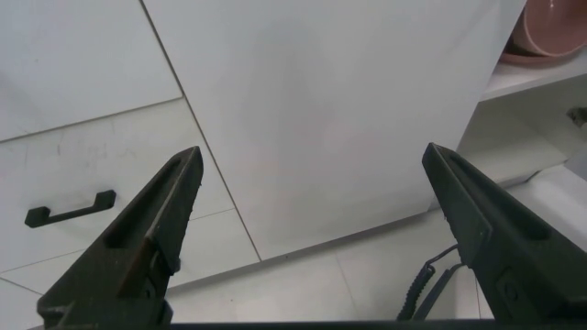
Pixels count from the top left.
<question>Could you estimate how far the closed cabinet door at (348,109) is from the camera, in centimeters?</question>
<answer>39.2 centimeters</answer>
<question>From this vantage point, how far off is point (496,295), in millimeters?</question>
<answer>83 millimeters</answer>
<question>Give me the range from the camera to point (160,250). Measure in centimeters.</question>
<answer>8.6 centimeters</answer>
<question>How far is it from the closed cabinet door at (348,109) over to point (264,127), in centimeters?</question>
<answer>11.3 centimeters</answer>
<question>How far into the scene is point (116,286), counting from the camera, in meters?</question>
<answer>0.067 meters</answer>
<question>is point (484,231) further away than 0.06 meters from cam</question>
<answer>Yes</answer>
